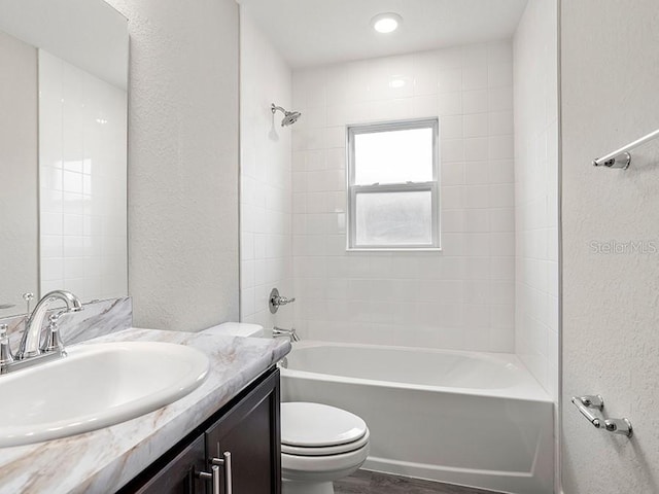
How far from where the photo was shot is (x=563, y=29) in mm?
1584

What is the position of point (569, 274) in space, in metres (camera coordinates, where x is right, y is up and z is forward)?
(0.99, -0.11, 1.55)

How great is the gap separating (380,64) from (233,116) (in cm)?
125

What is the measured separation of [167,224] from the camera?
61.4 inches

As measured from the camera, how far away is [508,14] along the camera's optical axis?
2.23 meters

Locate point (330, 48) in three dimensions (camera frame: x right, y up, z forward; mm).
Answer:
(4, 1381, 2605)

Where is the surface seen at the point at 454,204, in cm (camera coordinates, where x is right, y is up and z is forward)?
(87, 30, 260)

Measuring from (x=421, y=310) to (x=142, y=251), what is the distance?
189cm

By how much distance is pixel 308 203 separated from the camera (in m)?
2.89

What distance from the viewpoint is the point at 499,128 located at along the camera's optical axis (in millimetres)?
2486

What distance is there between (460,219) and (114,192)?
6.86 feet

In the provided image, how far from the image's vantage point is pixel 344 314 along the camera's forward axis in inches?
111

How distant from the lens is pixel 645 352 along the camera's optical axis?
3.21 ft

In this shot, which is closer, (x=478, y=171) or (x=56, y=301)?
(x=56, y=301)

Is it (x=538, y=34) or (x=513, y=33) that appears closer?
(x=538, y=34)

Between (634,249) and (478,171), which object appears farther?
(478,171)

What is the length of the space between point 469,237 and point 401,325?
2.58 ft

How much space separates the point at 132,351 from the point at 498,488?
180cm

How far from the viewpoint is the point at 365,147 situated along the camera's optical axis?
9.41 feet

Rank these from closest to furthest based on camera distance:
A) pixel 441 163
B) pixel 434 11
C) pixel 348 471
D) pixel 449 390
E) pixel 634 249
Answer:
pixel 634 249 → pixel 348 471 → pixel 449 390 → pixel 434 11 → pixel 441 163

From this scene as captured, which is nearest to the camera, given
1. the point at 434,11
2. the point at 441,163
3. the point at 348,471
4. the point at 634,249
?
the point at 634,249

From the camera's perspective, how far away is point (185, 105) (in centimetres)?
168

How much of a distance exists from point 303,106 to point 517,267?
6.32ft
